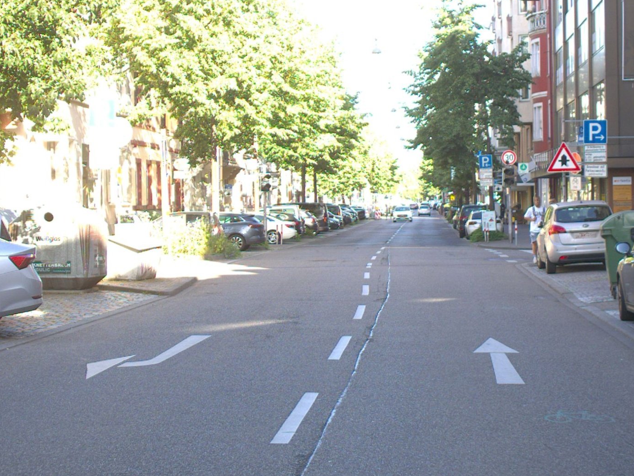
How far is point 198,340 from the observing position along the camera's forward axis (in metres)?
18.6

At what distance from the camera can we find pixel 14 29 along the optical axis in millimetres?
23659

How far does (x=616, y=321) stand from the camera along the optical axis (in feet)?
72.0

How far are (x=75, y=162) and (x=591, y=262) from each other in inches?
991

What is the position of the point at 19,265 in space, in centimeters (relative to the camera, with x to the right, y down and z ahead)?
(-345, 32, 1815)

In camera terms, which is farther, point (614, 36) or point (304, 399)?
point (614, 36)

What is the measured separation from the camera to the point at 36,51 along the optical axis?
23452 millimetres

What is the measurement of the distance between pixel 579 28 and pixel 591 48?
6.29 metres

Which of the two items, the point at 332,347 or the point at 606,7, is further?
the point at 606,7

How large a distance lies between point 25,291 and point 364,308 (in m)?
7.76

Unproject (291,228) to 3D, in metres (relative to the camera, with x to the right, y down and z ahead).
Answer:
(-1.06, -0.41, 66.26)

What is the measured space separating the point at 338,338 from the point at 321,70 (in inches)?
2191

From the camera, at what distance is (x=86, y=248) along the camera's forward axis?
92.5 ft

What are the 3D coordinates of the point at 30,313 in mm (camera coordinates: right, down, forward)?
(-3323, 866, 18145)

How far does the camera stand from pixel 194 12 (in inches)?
2015

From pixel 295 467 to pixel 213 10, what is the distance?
41.2m

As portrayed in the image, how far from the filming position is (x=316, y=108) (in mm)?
74300

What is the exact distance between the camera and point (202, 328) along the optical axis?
2038cm

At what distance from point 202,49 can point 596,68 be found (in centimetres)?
2879

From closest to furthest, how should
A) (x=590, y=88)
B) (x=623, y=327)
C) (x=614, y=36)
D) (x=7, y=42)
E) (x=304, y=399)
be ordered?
1. (x=304, y=399)
2. (x=623, y=327)
3. (x=7, y=42)
4. (x=614, y=36)
5. (x=590, y=88)

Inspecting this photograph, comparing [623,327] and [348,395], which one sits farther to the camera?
[623,327]

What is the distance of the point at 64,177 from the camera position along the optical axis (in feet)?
175

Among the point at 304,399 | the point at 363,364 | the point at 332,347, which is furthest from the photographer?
the point at 332,347
